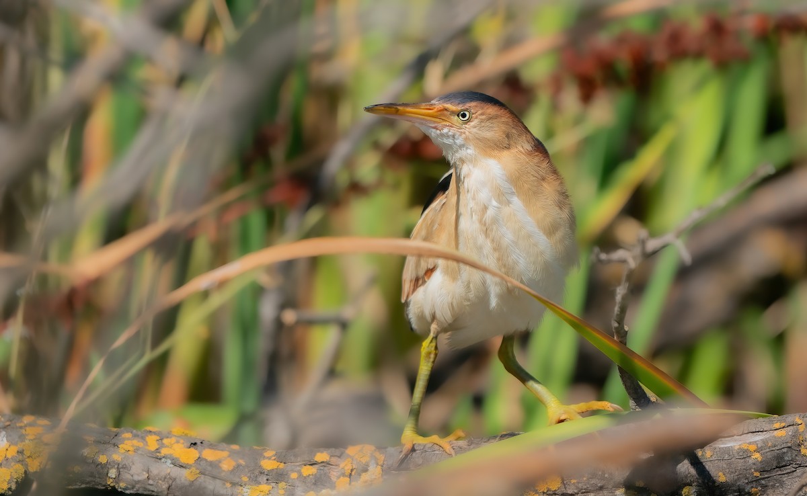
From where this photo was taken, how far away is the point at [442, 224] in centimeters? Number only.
76.2

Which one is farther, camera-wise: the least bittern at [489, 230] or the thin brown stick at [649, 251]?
least bittern

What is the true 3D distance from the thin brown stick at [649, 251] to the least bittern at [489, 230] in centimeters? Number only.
15.2

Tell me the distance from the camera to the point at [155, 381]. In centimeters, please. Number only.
97.0

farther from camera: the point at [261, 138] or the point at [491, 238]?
point at [261, 138]

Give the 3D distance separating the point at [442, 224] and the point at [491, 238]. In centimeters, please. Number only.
4.5

